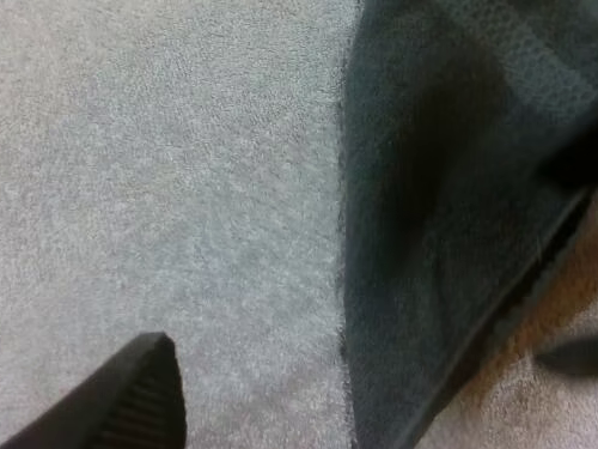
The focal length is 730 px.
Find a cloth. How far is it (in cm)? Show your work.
Position in the image: (474, 229)
Opposite edges: (345, 152), (579, 215)
Size in the image = sqrt((579 - 345)^2 + (215 - 152)^2) = 242 px
Real size ≈ 12.0 cm
Depth = focal length * real size / size in the image = 730 * 12.0 / 242 = 36.2 cm
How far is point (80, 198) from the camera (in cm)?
35.6
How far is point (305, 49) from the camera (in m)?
0.387
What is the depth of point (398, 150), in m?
0.354
